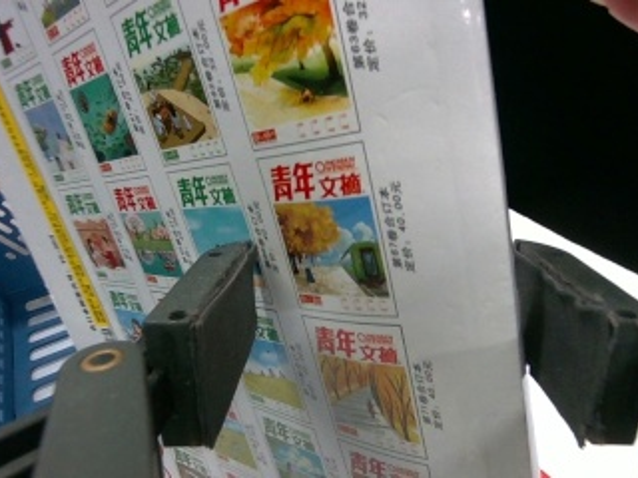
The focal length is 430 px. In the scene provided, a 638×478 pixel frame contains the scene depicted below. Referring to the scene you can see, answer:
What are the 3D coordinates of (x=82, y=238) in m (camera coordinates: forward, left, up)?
(0.174, 0.092, 0.000)

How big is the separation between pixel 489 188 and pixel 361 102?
0.029 m

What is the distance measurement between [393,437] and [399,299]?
0.112 ft

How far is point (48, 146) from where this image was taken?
164mm

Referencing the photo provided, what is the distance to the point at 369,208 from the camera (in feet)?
0.294

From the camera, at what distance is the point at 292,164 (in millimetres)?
104

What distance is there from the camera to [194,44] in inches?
3.59

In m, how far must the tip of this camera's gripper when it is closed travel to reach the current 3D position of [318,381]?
0.039

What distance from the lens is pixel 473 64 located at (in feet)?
0.261

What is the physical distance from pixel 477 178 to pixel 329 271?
0.043 metres

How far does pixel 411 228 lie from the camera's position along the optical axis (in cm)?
8.9

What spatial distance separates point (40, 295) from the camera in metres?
0.436

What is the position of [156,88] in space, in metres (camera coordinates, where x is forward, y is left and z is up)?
(0.102, 0.037, 0.035)

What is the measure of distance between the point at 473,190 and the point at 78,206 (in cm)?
14.7

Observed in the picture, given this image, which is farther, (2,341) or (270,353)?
(2,341)

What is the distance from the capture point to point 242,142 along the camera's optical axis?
105 millimetres

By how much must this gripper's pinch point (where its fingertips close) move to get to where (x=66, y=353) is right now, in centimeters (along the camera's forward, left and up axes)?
(26.0, 22.6, -8.8)

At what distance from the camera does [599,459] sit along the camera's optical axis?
270mm

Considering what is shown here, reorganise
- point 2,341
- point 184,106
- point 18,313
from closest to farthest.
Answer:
point 184,106
point 2,341
point 18,313

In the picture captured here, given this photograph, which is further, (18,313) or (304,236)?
(18,313)

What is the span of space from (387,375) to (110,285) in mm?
130

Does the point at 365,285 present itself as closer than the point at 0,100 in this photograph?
Yes

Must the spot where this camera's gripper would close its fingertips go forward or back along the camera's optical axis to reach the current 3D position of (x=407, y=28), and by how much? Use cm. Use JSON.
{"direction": "back", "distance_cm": 4.3}

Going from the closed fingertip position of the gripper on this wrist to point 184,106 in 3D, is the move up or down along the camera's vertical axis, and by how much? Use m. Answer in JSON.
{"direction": "up", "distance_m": 0.037}

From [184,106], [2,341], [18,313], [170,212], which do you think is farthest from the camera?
[18,313]

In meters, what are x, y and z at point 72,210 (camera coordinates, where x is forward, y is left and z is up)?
(0.171, 0.094, 0.011)
